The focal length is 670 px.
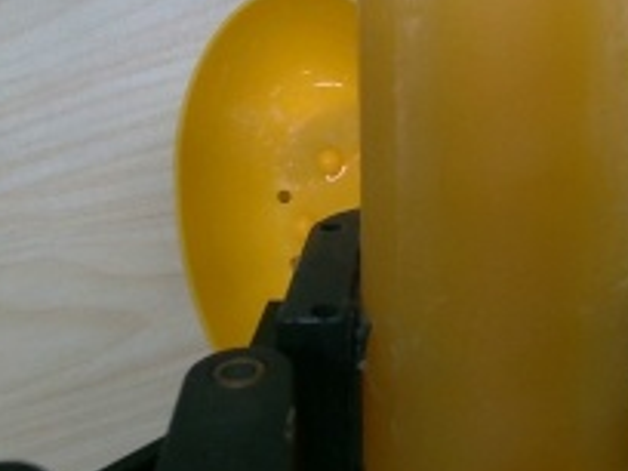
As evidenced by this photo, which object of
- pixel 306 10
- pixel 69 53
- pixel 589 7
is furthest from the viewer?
pixel 69 53

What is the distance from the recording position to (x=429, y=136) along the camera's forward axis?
68mm

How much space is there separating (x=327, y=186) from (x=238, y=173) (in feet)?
0.087

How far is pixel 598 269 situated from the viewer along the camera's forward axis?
6.8 centimetres

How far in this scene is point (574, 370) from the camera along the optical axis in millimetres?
69

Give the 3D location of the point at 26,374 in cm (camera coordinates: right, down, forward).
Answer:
(-9.5, 4.6, 24.3)

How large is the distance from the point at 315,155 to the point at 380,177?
0.420ft

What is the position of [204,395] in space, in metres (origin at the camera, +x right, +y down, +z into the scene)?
(-0.011, 0.016, 0.071)

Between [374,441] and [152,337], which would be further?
[152,337]

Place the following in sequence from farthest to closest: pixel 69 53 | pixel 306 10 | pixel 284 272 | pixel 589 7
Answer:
pixel 69 53 → pixel 284 272 → pixel 306 10 → pixel 589 7

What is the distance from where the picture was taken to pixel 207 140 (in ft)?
0.587

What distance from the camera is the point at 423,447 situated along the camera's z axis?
73 millimetres

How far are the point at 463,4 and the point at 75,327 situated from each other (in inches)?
8.09

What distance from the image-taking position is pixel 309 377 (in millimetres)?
79

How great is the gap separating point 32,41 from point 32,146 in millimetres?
33

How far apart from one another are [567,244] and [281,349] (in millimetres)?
34

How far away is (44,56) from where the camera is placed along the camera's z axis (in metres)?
0.227

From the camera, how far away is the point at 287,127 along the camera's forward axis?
19.8cm

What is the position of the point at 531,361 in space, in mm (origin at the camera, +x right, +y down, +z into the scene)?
(23, 13, 68)

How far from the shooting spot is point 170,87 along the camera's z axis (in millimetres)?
224

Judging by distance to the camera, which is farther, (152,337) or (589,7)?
(152,337)

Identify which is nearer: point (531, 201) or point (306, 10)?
point (531, 201)
